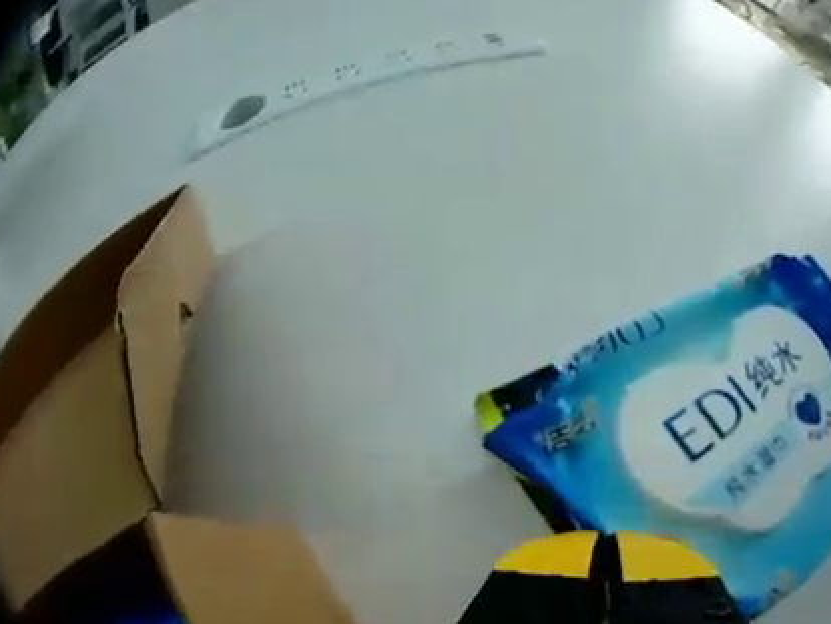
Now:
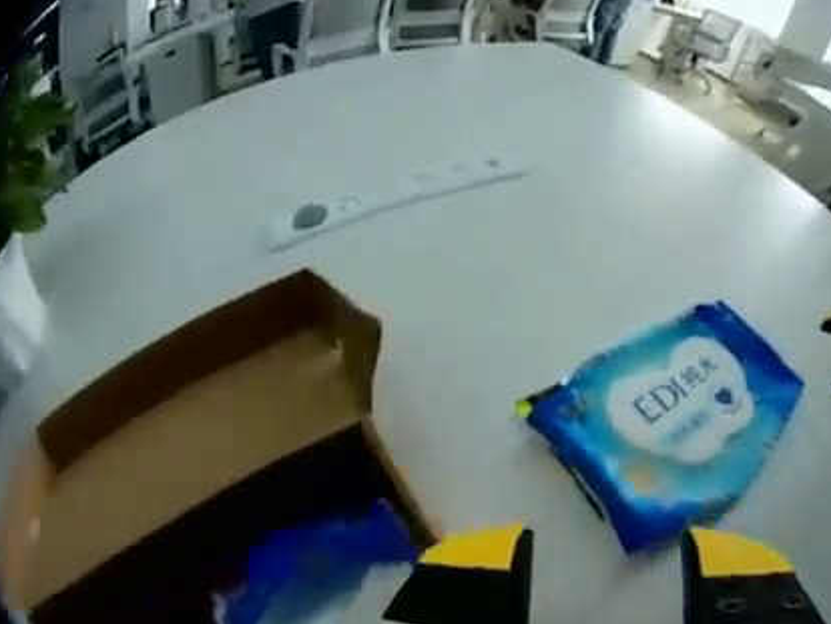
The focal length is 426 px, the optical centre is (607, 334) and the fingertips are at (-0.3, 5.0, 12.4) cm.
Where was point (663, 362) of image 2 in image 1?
[719, 348]
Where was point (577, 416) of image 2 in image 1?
[564, 447]
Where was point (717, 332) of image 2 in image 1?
[799, 300]
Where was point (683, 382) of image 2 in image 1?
[749, 385]
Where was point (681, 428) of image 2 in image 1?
[742, 468]
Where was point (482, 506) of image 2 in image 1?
[415, 578]
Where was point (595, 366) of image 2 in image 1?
[606, 351]
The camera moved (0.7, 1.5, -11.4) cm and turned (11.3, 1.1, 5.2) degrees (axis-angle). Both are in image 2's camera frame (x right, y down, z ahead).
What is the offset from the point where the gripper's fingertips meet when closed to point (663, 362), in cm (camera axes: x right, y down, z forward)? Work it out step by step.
Match in image 1: (719, 348)
Lens distortion: small
With the camera's turn undone = (719, 348) rotated by (-11.3, -1.1, -5.2) degrees = (718, 423)
Shift in y = 423 - 362 = 61 px
Pixels from centre = 423 - 334 = 89 px
Depth = (focal length * move down - pixels from centre * move ahead) / shift = (426 * 1.5 - 89 * (-11.4)) / 61 = (639 - (-1014.6)) / 61 = 1653.6 / 61 = 27.1 cm
Right of the camera = (x - centre x) * depth / focal length = (663 - 607) * 27.1 / 426 = 3.6 cm
Down from the camera = (y - centre y) * depth / focal length = (362 - 334) * 27.1 / 426 = 1.8 cm
Offset = (right, down, depth) - fingertips = (3.6, 1.8, 27.1) - (-0.3, 5.0, 12.4) = (3.9, -3.2, 14.7) cm
Between the fingers? no
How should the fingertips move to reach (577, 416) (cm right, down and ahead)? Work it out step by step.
Match in image 1: (564, 447)
Lens distortion: small
With the camera's turn undone = (564, 447) rotated by (-11.3, -1.1, -5.2) degrees = (567, 548)
Shift in y = 548 - 416 = 132 px
Pixels from centre = 548 - 334 = 214 px
Depth = (focal length * move down - pixels from centre * move ahead) / shift = (426 * 1.5 - 214 * (-11.4)) / 132 = (639 - (-2439.6)) / 132 = 3078.6 / 132 = 23.3 cm
Right of the camera = (x - centre x) * depth / focal length = (577 - 607) * 23.3 / 426 = -1.6 cm
Down from the camera = (y - centre y) * depth / focal length = (416 - 334) * 23.3 / 426 = 4.5 cm
Offset = (right, down, depth) - fingertips = (-1.6, 4.5, 23.3) - (-0.3, 5.0, 12.4) = (-1.3, -0.5, 10.9) cm
Between the fingers? no
